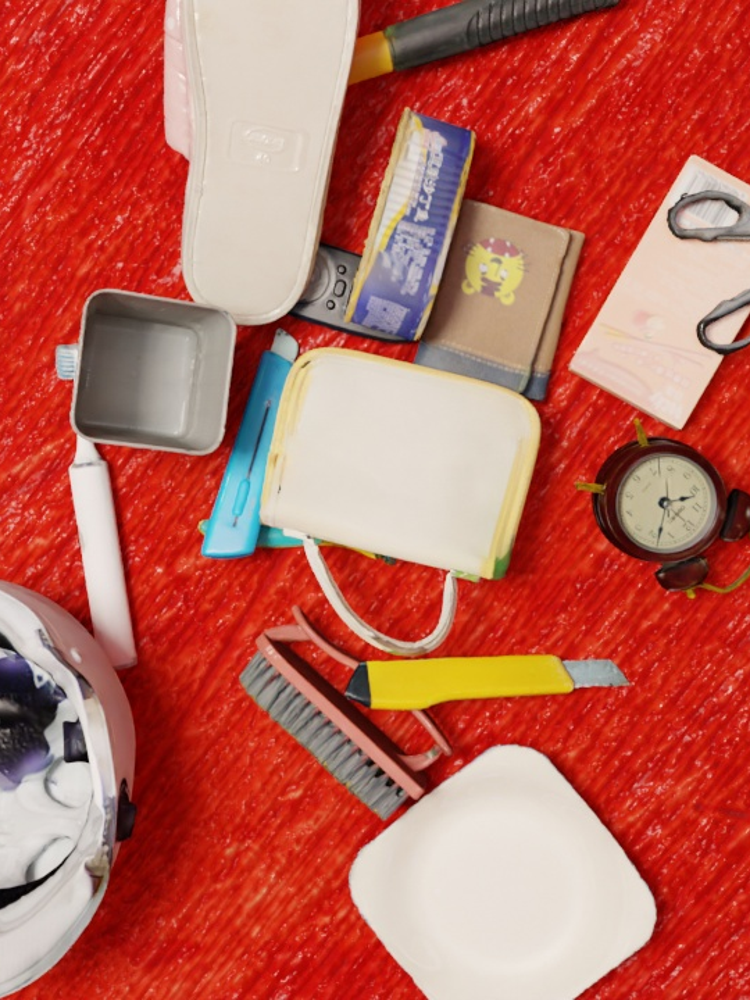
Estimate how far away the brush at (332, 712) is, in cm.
83.4
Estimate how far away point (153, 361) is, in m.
0.756
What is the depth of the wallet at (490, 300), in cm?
82.7
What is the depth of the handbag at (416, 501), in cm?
81.3
